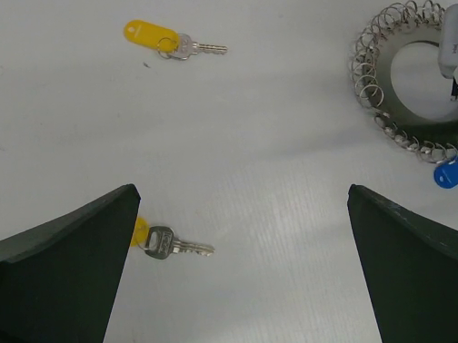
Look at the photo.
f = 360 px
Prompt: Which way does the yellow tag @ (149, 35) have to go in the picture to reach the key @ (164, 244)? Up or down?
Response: Down.

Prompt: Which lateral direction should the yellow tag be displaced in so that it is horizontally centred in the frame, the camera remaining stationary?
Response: Right.

